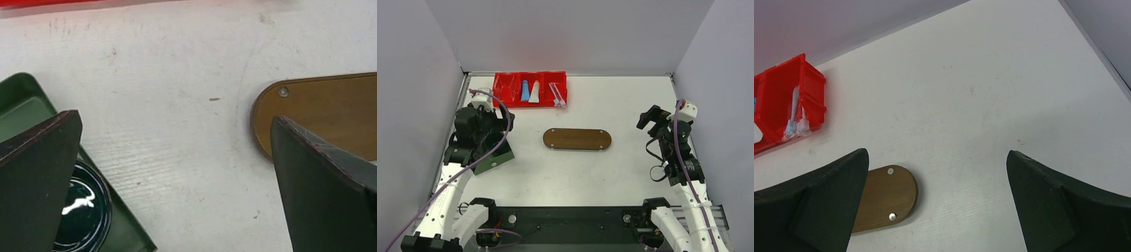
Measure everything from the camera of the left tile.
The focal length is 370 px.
### How far ahead along the tool axis is the dark green box at x=10, y=104 from the TCP?
5.1 in

### In this picture, the dark green box at x=10, y=104 is left of the gripper or right?
left

